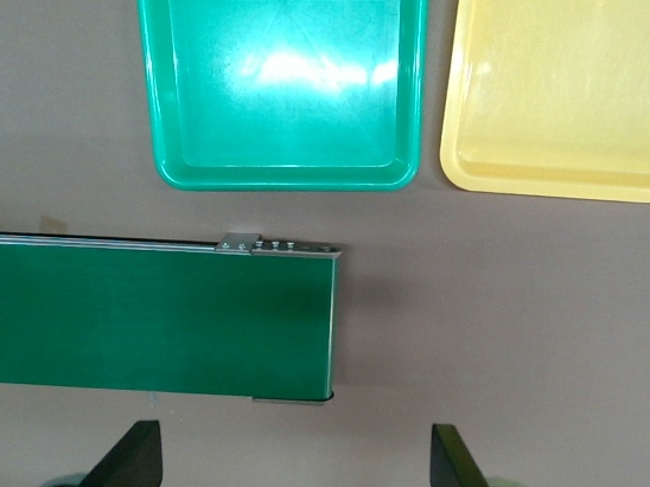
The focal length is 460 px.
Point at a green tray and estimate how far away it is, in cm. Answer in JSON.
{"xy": [286, 83], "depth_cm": 43.4}
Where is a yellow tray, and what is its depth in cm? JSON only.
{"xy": [577, 100], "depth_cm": 43.1}
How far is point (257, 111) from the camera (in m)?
0.443
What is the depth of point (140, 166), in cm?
46.3
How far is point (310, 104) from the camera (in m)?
0.439
